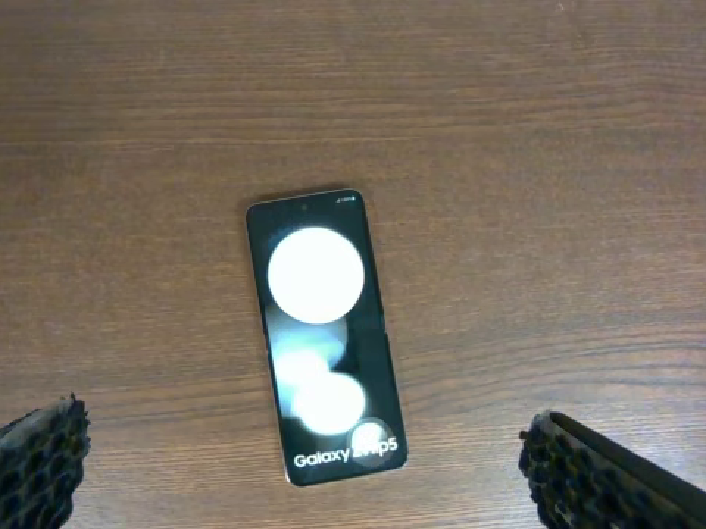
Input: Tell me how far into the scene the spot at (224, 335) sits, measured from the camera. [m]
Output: I'd say 0.277 meters.
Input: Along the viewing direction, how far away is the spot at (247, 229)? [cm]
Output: About 27.9 centimeters.
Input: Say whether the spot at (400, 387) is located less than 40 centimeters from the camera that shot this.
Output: Yes
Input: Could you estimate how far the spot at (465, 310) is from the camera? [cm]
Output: I'd say 29.5 centimeters.
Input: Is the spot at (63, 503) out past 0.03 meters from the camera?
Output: Yes
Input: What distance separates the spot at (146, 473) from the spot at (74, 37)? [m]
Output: The distance is about 0.272 meters.
